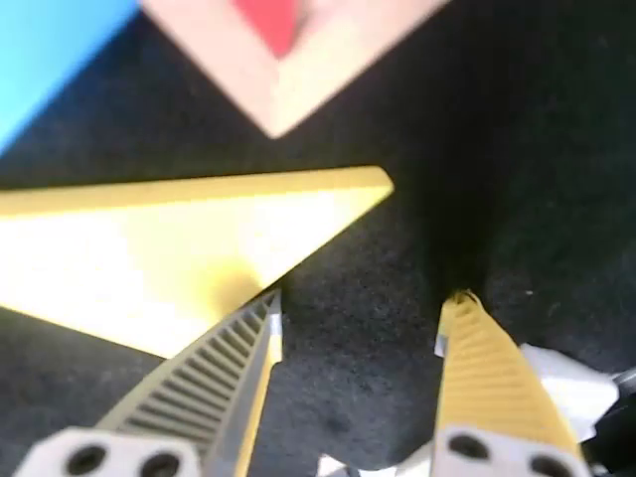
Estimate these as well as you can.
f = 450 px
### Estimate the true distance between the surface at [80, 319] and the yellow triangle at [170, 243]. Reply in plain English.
That's roughly 31 mm.

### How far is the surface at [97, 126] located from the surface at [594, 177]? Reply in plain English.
The distance is about 119 mm.

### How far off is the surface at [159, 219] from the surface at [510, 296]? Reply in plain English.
Roughly 112 mm in a straight line.

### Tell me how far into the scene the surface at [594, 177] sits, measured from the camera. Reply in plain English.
Depth: 119 mm.

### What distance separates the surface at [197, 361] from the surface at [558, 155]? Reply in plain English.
Looks like 97 mm.

